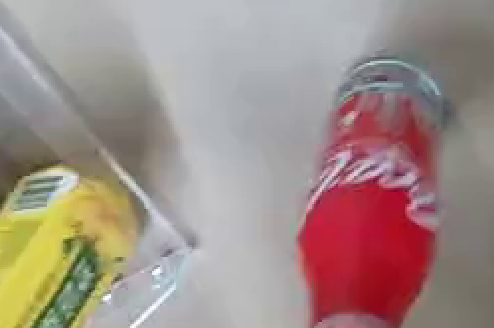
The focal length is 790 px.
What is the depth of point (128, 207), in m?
0.43
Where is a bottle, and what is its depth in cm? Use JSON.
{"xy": [367, 239], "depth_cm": 24.1}
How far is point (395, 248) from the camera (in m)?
0.24
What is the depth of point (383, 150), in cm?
27.5
